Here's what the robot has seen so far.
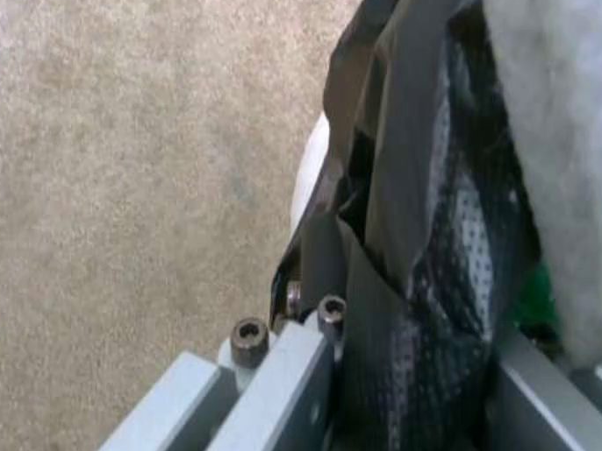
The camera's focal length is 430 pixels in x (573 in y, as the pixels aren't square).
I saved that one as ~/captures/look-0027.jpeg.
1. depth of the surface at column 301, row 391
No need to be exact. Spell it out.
seventy-four millimetres
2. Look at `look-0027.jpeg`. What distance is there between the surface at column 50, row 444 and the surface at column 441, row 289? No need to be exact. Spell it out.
three hundred forty-nine millimetres
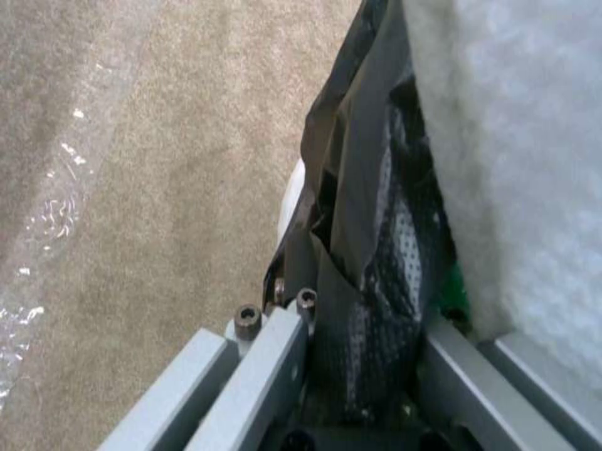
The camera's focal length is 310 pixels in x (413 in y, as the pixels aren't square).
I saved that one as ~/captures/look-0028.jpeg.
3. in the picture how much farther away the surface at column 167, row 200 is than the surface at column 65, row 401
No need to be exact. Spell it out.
ninety-seven millimetres
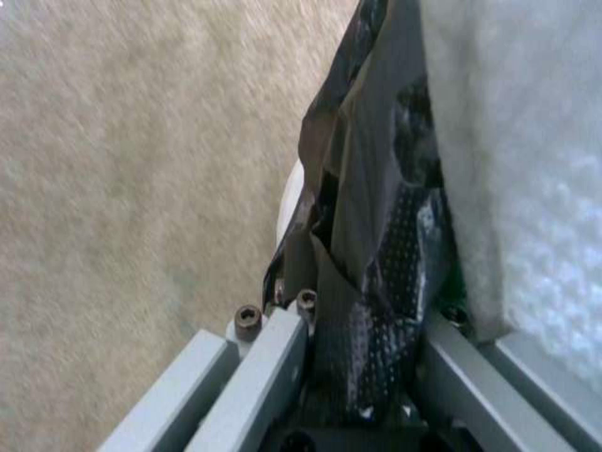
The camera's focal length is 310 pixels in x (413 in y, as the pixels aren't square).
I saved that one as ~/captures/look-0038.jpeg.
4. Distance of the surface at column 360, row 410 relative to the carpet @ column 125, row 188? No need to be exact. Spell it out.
three hundred twenty-eight millimetres
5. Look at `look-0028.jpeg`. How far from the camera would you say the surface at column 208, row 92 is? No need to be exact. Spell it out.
four hundred sixty-seven millimetres
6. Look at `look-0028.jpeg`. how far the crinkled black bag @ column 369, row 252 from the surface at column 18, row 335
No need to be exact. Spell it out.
three hundred eighty-one millimetres
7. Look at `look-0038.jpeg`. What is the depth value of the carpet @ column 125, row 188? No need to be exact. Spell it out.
three hundred twenty-five millimetres
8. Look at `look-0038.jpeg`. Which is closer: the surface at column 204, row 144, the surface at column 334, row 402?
the surface at column 334, row 402
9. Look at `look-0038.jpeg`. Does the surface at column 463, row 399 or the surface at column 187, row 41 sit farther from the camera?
the surface at column 187, row 41
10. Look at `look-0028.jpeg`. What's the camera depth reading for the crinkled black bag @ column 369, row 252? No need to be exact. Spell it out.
seventy-three millimetres
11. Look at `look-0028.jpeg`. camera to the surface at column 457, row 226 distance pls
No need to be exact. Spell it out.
seventy-eight millimetres
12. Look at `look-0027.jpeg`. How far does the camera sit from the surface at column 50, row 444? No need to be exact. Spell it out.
three hundred twenty-seven millimetres
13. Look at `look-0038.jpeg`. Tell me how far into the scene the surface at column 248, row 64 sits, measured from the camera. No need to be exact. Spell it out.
three hundred ninety-five millimetres
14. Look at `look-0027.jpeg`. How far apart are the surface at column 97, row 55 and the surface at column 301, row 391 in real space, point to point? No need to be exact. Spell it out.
four hundred twenty-two millimetres
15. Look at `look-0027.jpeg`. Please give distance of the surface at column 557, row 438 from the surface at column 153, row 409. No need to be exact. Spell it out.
sixty-three millimetres
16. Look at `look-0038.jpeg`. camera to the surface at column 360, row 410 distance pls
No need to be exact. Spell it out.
seventy-four millimetres
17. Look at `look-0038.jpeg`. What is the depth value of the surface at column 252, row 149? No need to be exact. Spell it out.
three hundred ninety-three millimetres
